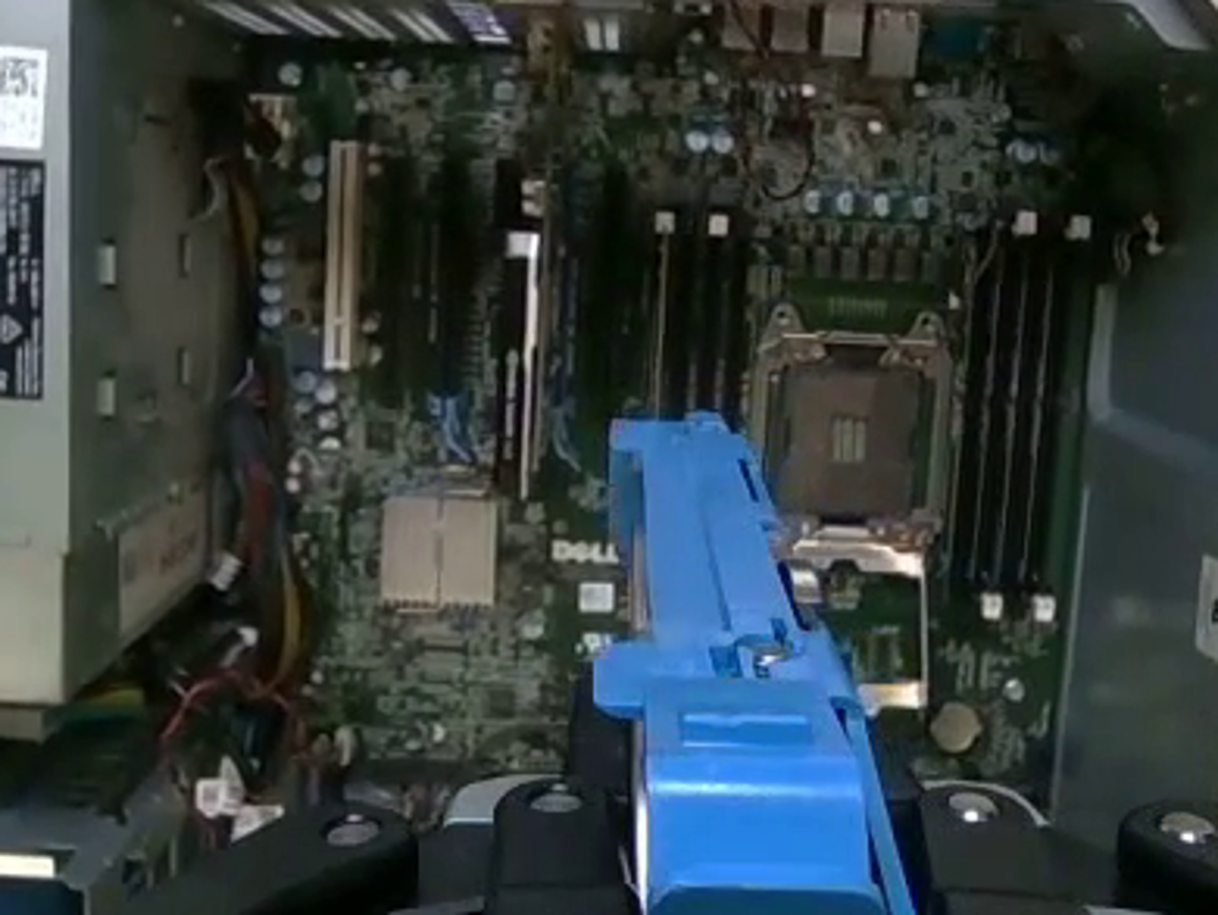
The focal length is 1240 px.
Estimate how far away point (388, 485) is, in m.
0.486
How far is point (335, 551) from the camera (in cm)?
49.0
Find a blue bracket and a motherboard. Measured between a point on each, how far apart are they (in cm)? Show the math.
Blue bracket: at (766, 850), depth ≈ 10.5 cm
Motherboard: at (526, 248), depth ≈ 40.9 cm
Difference across the image ≈ 8.8 cm
Depth difference = 40.9 - 10.5 = 30.4 cm
Total distance = √(difference across the image² + depth difference²) = √(8.8² + 30.4²) = 31.6 cm
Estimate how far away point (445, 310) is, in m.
0.478
